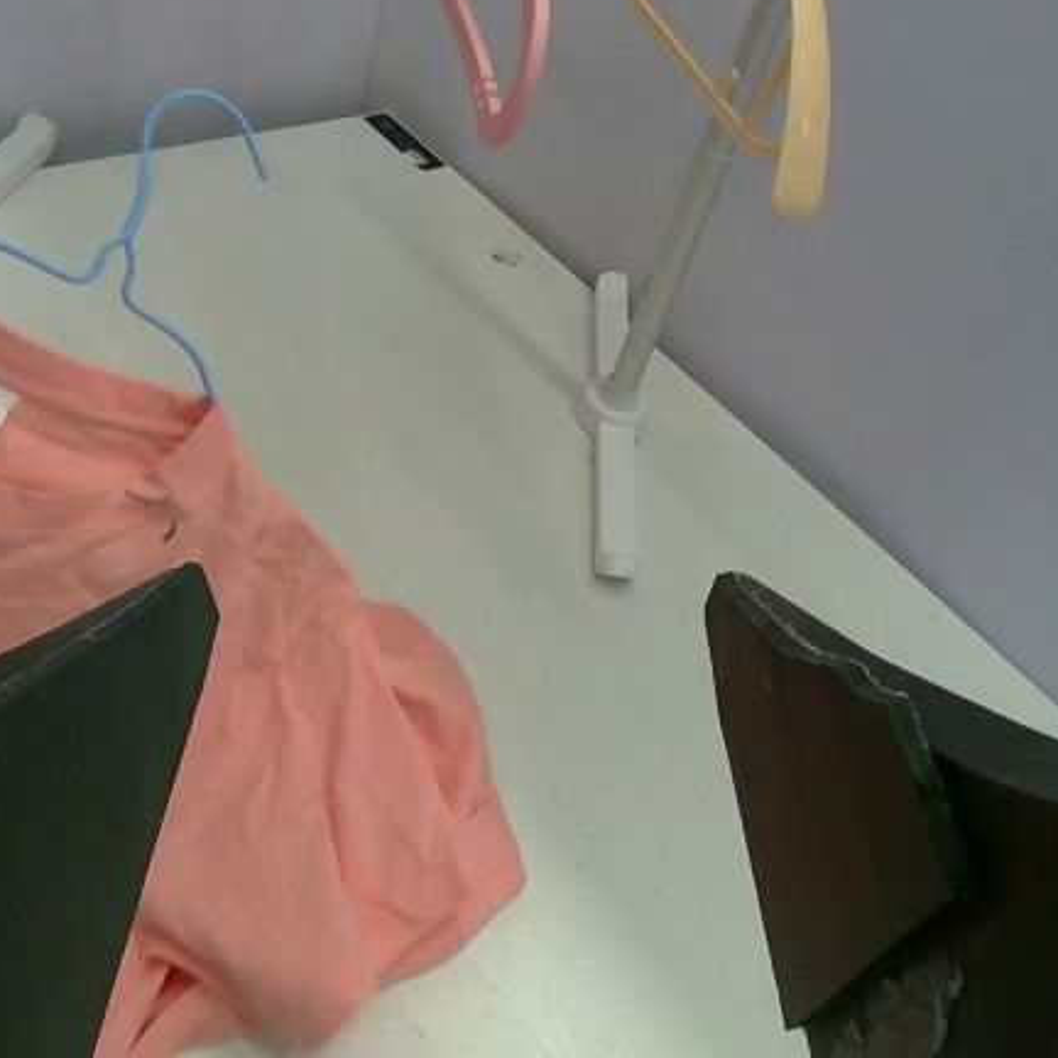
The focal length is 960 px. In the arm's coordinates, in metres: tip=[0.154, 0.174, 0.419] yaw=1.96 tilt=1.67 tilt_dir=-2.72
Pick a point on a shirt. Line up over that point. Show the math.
Shirt: pixel (11, 547)
Spot straight below the gripper: below the image
Gap right in the image ≈ -0.154 m
Gap up in the image ≈ 0.189 m
Image right, in the arm's axes = (cos(yaw), sin(yaw)) = (cos(1.96), sin(1.96)) = (-0.379, 0.925)
Image up, in the arm's axes = (-sin(yaw), cos(yaw)) = (-0.925, -0.379)
Move = gap right × image right + gap up × image up = -0.154 × (-0.379, 0.925) + 0.189 × (-0.925, -0.379) = (-0.116, -0.214) m
Goal = tip + move = (0.154, 0.174) + (-0.116, -0.214) = (0.038, -0.040) m
Distance to move = √((-0.116)² + (-0.214)²) = 0.243 m
Lined up before moving (within 0.02 m)? 0.243 ≥ 0.02, so no
